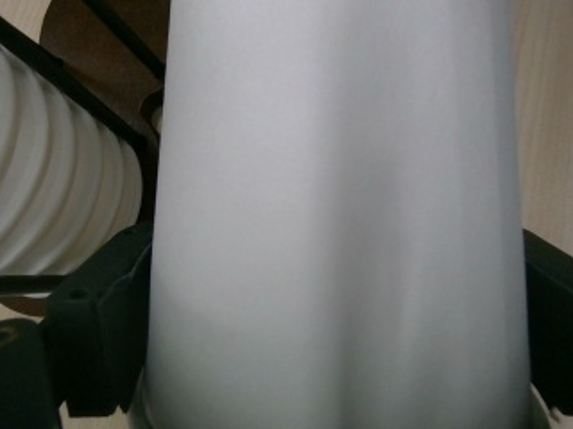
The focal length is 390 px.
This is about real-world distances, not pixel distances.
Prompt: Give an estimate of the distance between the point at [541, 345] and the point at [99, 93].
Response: Roughly 8.0 inches.

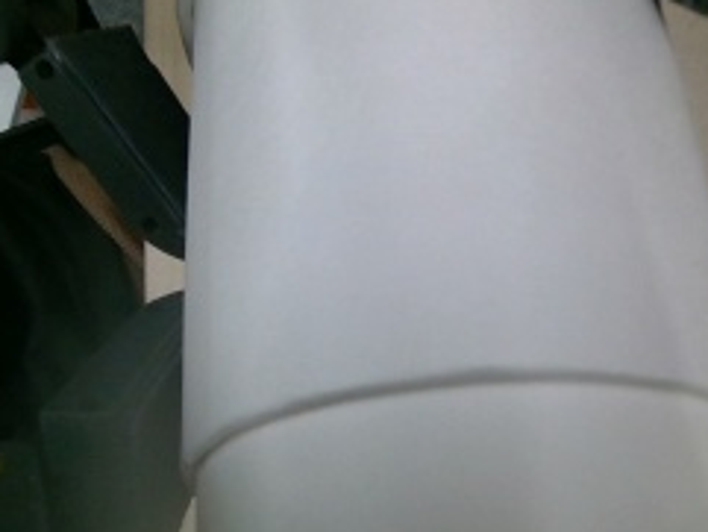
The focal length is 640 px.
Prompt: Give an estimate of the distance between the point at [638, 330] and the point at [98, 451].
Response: Roughly 1.9 inches.

